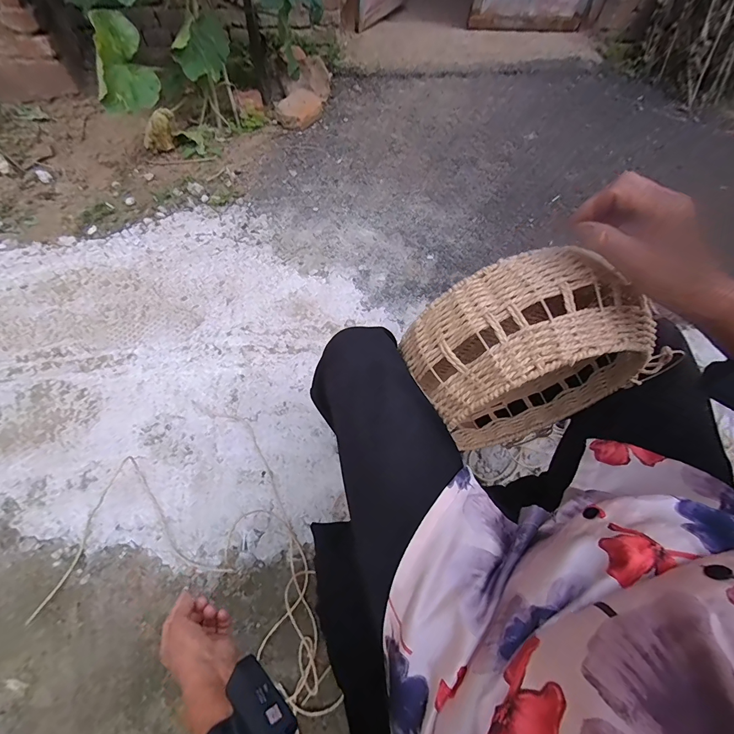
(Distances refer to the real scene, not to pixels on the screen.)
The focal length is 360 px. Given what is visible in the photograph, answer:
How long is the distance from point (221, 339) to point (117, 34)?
3.071ft

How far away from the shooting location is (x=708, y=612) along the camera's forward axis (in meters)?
0.185

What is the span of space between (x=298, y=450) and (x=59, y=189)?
1.317 metres

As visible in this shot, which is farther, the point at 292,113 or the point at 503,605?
the point at 292,113

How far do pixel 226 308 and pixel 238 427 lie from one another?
0.376 meters

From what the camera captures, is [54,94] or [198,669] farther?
[54,94]

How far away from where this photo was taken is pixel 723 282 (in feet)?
0.927

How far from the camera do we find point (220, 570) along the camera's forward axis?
0.723 m

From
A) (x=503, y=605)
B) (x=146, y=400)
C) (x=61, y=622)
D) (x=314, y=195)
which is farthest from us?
(x=314, y=195)

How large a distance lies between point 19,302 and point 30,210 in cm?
43.8

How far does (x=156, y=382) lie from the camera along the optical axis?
0.901m

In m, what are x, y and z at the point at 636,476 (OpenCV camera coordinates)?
(0.300, 0.123, 0.403)

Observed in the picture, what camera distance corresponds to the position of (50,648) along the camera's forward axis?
65.5cm

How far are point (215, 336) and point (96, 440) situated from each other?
35.9 centimetres

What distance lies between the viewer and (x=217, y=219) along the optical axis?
48.25 inches

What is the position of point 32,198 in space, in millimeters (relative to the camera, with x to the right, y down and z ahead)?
(-1153, -580, 1246)

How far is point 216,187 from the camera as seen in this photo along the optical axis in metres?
1.302

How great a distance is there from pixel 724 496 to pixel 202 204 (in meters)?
1.467

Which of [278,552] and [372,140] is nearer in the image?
[278,552]

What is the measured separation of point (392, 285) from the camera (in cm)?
113.3

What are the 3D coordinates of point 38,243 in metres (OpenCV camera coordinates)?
(-1.019, -0.384, 1.124)

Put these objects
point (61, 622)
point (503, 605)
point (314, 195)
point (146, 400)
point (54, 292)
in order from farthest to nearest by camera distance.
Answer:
point (314, 195)
point (54, 292)
point (146, 400)
point (61, 622)
point (503, 605)

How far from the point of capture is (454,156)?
5.129 feet
